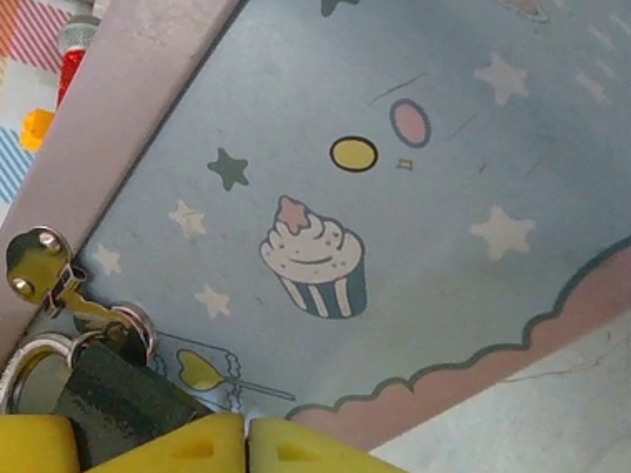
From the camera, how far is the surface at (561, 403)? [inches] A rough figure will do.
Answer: 7in
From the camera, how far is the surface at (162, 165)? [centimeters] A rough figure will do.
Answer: 10cm
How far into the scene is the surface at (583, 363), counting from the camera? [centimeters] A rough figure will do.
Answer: 18cm
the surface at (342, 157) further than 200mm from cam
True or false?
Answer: false
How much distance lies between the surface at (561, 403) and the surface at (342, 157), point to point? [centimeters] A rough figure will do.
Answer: 12cm
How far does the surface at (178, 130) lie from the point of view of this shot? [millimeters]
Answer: 92mm
